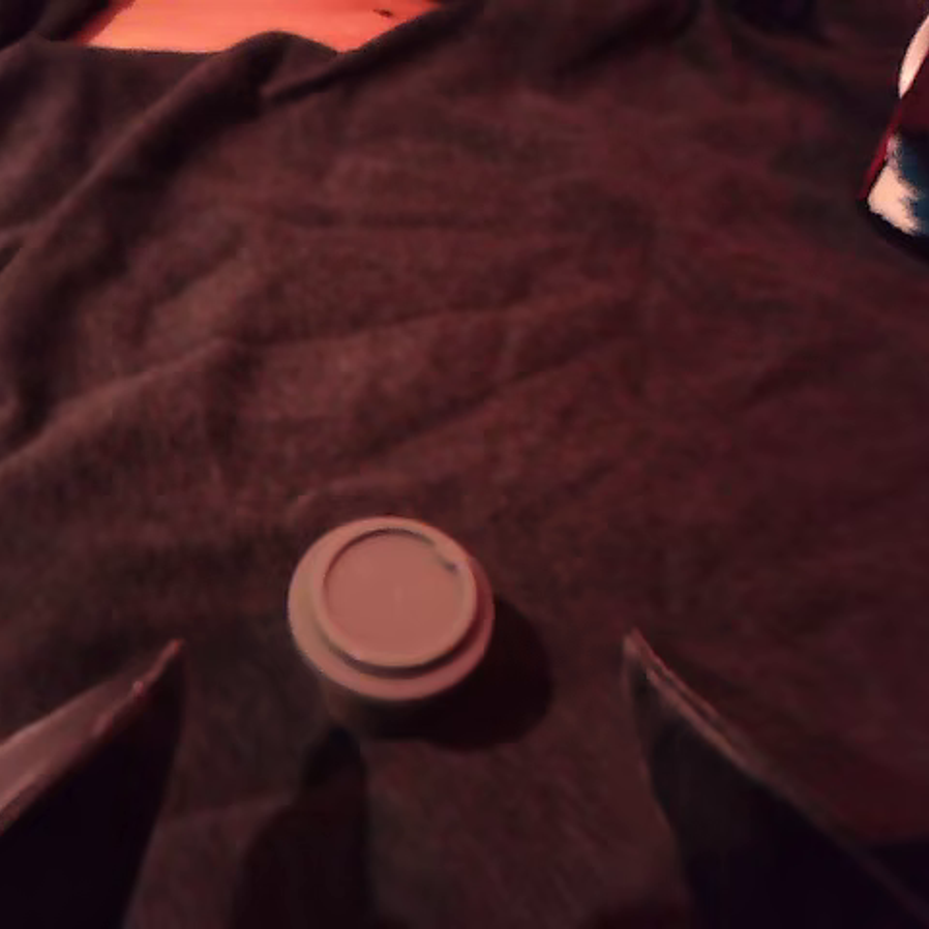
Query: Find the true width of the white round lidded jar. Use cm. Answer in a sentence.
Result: I'd put it at 3.5 cm.
